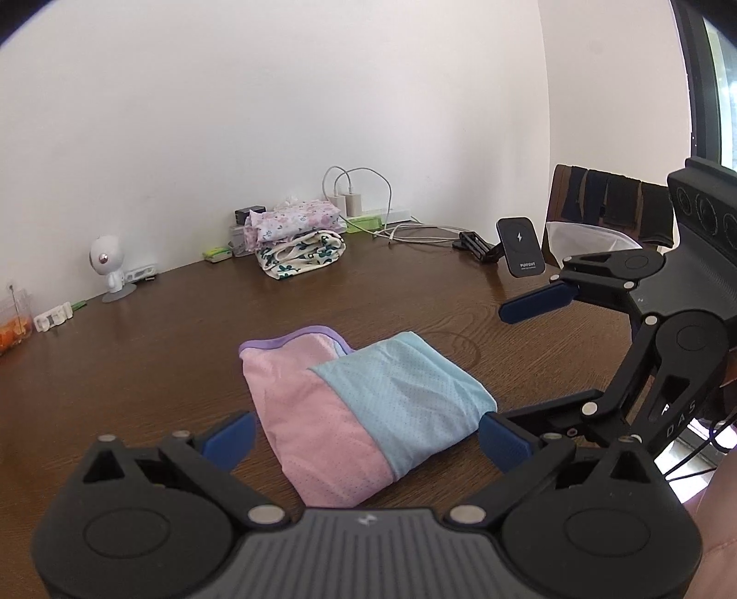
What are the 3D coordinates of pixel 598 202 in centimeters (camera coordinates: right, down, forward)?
(65.4, -37.3, 76.1)

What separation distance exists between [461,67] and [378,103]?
1.124 feet

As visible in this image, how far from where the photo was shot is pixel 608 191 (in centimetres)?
73.0

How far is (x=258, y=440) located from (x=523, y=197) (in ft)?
4.124

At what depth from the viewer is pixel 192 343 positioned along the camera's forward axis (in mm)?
384

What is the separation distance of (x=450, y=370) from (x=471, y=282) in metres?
0.269

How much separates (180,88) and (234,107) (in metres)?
0.140

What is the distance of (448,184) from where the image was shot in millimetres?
951

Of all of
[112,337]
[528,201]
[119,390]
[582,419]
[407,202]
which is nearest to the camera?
[582,419]

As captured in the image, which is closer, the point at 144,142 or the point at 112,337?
the point at 112,337

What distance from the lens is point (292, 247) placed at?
57.6 centimetres

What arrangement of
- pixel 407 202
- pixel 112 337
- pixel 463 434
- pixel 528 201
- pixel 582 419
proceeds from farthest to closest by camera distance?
1. pixel 528 201
2. pixel 407 202
3. pixel 112 337
4. pixel 463 434
5. pixel 582 419

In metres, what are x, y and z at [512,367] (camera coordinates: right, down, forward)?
(0.138, 0.032, 0.307)

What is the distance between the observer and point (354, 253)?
2.087 feet

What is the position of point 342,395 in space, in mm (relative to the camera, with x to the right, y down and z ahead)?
(-18, 42, 232)

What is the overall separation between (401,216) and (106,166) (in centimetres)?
74.1

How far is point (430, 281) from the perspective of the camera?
497 mm

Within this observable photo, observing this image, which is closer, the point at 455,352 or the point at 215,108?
the point at 455,352

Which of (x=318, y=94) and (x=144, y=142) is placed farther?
(x=318, y=94)

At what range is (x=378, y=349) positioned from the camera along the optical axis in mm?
279

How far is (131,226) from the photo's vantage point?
60.4 centimetres

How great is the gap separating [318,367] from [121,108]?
0.740m

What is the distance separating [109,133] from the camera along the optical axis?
48.3 centimetres
